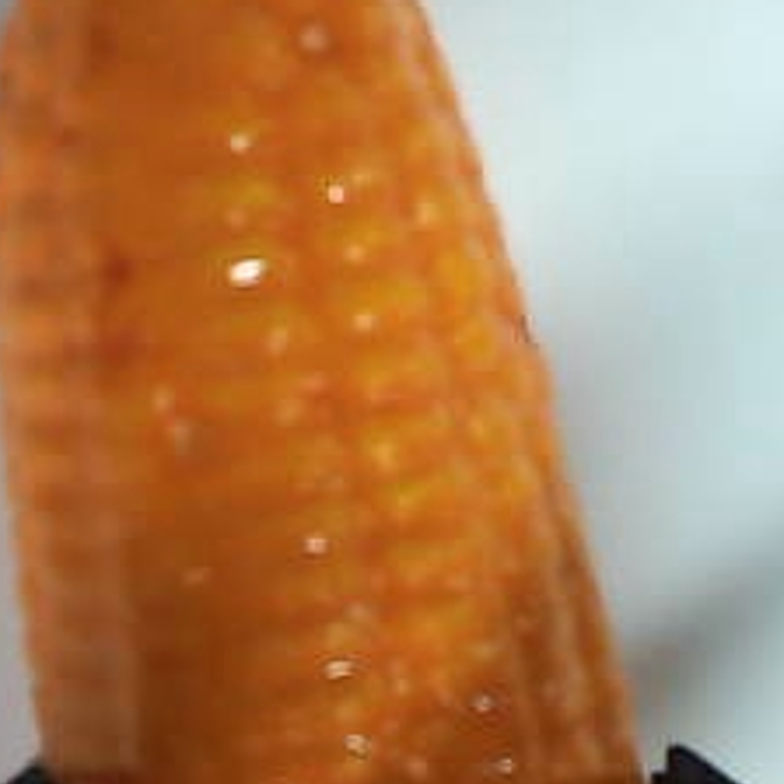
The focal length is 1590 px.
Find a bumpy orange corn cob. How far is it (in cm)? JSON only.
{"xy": [295, 589], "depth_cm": 10.7}
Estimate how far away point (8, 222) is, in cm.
11.4
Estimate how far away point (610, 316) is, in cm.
15.6
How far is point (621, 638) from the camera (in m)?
0.165
